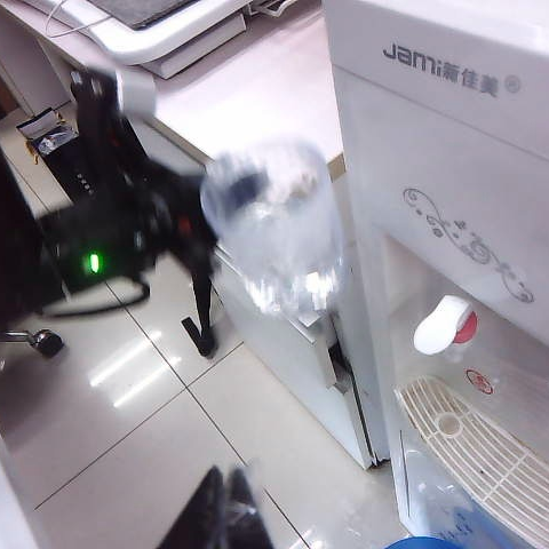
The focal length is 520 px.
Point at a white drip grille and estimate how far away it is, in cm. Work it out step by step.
Location: (525, 494)
Opposite edges: (482, 506), (528, 449)
Apparent size = √((528 − 482)² + (506 − 449)²) = 73 px
Real size ≈ 6.3 cm
Distance = focal length × real size ÷ apparent size = 520 × 6.3 ÷ 73 = 44.9 cm
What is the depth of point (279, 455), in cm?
110.1
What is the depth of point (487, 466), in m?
0.451
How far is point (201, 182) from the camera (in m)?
0.319
